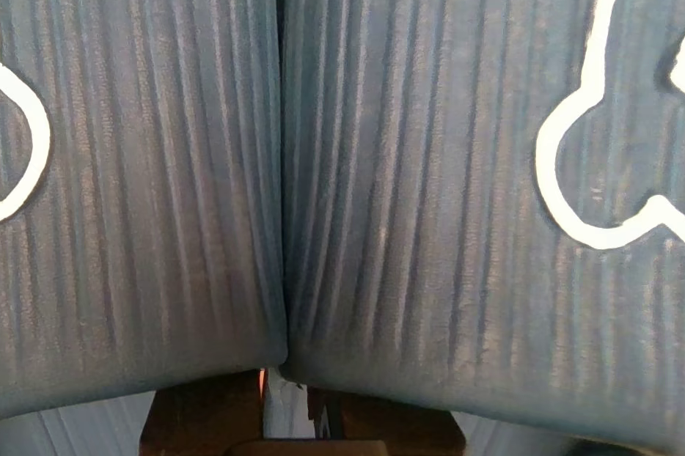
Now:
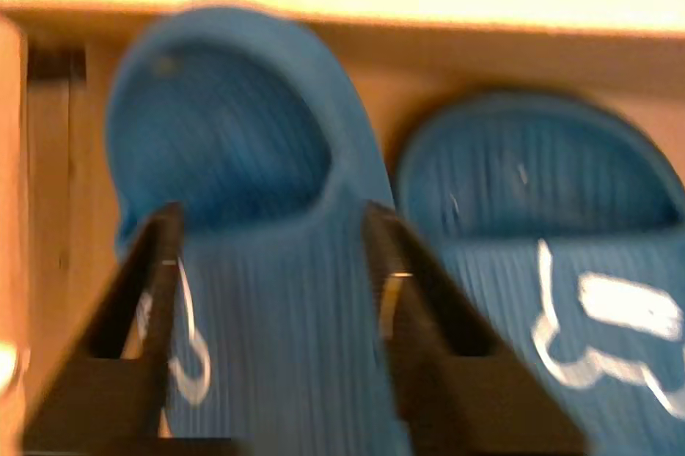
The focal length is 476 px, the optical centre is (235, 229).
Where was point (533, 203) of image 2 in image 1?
out of view
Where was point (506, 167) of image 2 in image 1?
out of view
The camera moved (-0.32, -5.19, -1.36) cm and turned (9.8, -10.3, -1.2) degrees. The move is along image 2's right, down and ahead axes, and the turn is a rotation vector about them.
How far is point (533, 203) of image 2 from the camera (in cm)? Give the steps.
Same point in image 1: out of view, so can't triangulate
Depth ≈ 16.2 cm
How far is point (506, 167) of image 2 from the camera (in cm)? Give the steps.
Same point in image 1: out of view, so can't triangulate
Depth ≈ 16.2 cm
